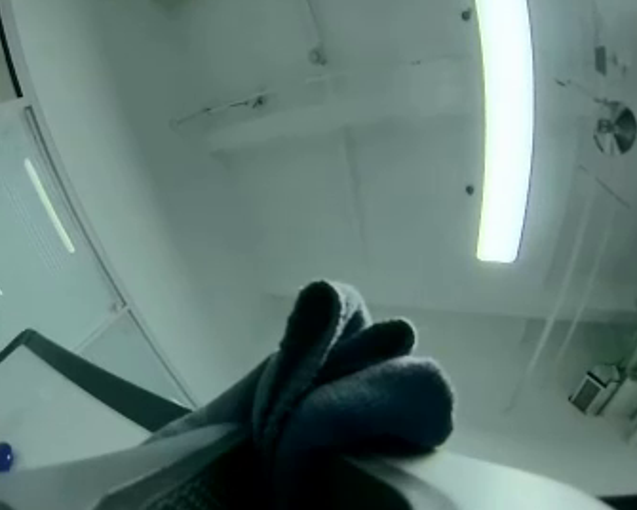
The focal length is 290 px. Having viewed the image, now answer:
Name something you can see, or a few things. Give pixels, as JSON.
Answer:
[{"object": "cloth", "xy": [326, 389]}]

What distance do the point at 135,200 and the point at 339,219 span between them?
1.478 metres

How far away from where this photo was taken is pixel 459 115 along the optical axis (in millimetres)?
1649

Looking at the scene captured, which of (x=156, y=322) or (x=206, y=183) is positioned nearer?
(x=156, y=322)

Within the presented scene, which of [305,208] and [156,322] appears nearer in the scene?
[156,322]

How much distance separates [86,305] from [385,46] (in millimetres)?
2274

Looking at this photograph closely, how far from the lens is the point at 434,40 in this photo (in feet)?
4.782

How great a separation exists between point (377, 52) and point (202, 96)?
1.310 metres

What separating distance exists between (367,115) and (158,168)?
141.2cm

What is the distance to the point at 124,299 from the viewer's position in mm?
1481

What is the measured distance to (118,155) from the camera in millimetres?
1454

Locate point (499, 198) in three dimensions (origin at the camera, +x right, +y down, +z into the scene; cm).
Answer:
(72.2, -23.3, 107.8)

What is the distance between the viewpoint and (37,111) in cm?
96.8

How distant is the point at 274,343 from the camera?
102.34 inches

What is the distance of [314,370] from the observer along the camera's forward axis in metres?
0.086

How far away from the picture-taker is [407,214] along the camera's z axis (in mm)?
2092

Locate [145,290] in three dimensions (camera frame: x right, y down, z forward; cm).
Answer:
(-110.7, 21.1, 163.0)

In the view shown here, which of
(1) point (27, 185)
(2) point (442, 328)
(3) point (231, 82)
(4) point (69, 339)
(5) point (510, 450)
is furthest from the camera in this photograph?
(2) point (442, 328)
